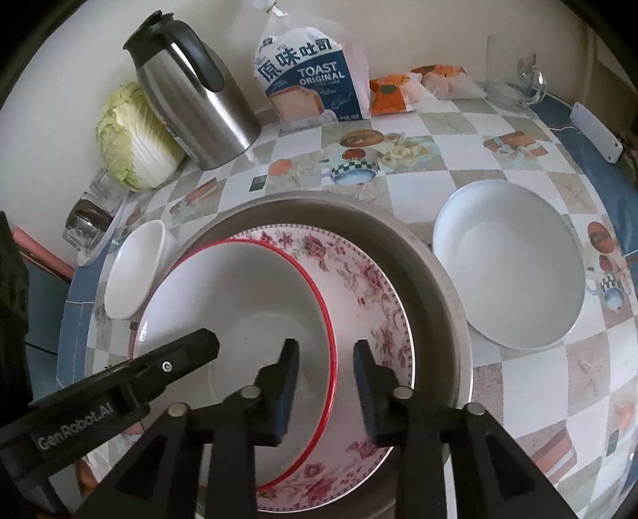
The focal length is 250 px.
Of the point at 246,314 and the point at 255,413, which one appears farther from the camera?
the point at 246,314

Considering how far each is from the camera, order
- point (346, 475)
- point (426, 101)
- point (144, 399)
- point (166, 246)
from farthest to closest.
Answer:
1. point (426, 101)
2. point (166, 246)
3. point (346, 475)
4. point (144, 399)

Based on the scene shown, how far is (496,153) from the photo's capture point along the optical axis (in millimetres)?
197

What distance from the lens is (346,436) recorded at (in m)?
0.12

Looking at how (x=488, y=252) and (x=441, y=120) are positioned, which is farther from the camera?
(x=441, y=120)

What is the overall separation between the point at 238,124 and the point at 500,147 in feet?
1.15

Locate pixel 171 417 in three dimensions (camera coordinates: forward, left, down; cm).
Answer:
(6.0, 5.0, 4.5)

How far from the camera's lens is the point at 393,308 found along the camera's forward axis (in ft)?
0.39

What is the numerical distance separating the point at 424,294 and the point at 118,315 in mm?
264

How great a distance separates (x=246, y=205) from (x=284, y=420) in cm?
15.5

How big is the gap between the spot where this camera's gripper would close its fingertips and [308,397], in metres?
0.03

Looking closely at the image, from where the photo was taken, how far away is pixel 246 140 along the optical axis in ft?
1.03

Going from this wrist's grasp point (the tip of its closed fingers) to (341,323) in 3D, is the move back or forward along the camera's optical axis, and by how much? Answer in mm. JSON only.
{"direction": "forward", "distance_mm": 20}

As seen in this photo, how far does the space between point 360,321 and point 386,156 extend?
18.8 cm

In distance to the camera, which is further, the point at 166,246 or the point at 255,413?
the point at 166,246

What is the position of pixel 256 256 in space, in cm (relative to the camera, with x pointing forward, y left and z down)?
(11.4, 3.2, -1.2)

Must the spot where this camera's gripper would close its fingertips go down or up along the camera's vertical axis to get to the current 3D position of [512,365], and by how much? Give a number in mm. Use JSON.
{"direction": "down", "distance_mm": 24}

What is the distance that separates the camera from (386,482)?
0.08 metres

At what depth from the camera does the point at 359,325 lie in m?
0.14

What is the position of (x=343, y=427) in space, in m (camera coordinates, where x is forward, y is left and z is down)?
(0.121, -0.012, 0.082)

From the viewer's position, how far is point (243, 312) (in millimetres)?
148

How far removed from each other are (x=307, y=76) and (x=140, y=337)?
0.995 ft

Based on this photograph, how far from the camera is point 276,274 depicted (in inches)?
4.74

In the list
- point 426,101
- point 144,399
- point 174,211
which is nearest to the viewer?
point 144,399

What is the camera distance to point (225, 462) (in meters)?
0.05

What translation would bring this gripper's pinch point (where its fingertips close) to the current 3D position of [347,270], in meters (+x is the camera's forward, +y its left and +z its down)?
(0.017, -0.013, -0.043)

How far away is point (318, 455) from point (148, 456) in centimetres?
9.7
